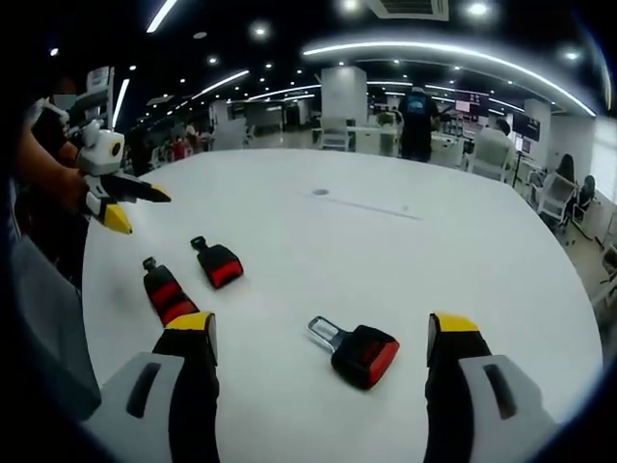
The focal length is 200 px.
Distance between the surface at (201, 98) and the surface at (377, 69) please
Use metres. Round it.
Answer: Around 4.93 metres, point to point.
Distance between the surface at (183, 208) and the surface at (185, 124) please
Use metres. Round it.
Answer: Around 5.96 metres, point to point.
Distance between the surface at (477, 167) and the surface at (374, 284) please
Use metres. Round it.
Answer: Around 2.45 metres, point to point.
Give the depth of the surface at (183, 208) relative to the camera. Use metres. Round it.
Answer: It's roughly 0.52 metres from the lens.
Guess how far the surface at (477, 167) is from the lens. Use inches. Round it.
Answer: I'd say 68 inches.
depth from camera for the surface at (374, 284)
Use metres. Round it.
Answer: 0.27 metres, roughly.
